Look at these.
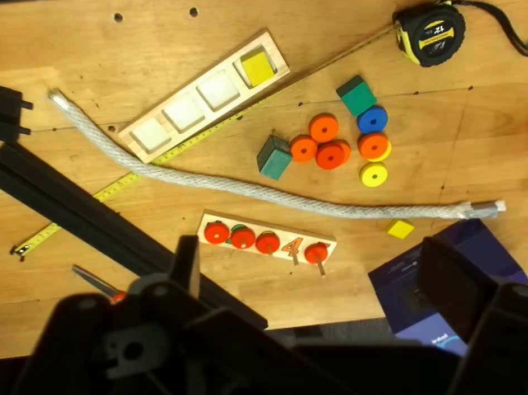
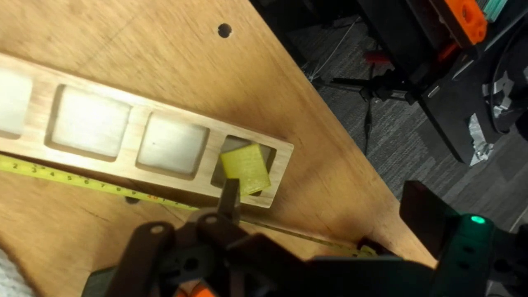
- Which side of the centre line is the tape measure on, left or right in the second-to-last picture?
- right
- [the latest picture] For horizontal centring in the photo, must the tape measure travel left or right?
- right
